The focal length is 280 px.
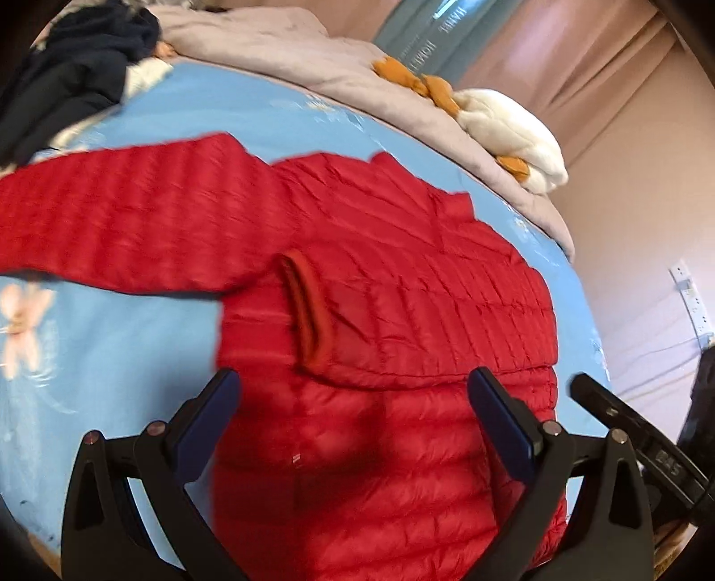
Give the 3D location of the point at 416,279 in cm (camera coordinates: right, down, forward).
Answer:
(5.1, -1.2, 23.4)

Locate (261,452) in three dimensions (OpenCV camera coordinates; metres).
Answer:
(-0.056, 0.092, 0.131)

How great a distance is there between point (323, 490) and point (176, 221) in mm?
211

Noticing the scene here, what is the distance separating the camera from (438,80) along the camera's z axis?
738 millimetres

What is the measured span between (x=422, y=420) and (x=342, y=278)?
12.1cm

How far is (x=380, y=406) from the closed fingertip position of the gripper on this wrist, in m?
0.06

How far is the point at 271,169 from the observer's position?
0.781 feet

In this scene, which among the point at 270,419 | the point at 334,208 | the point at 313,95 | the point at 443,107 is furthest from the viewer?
the point at 443,107

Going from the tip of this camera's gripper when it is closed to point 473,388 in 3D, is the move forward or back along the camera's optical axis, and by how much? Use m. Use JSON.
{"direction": "back", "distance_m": 0.030}

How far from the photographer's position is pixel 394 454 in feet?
0.52

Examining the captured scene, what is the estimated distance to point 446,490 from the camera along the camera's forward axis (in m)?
0.15

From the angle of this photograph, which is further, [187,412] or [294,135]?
[294,135]

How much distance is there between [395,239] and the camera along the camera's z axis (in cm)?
28.5

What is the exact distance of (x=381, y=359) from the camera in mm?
179

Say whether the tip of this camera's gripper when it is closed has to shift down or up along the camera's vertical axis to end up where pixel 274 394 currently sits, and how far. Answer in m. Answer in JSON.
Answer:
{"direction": "down", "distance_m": 0.025}

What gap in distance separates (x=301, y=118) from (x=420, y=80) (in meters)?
0.68

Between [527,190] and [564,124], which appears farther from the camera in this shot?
[564,124]

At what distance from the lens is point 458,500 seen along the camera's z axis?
0.15 meters

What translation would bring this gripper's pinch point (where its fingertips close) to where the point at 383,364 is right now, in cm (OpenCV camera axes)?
(1.7, 1.3, 4.8)

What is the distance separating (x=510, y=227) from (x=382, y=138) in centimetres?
36.6

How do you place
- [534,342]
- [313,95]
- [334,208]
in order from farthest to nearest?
1. [313,95]
2. [534,342]
3. [334,208]

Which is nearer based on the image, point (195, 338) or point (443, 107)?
point (195, 338)

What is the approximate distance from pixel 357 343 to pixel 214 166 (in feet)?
0.61

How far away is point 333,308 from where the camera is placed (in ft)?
0.59

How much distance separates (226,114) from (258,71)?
0.26 metres

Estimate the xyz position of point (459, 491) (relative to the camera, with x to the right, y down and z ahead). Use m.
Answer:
(0.076, 0.150, 0.156)

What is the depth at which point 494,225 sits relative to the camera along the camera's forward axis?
0.52 meters
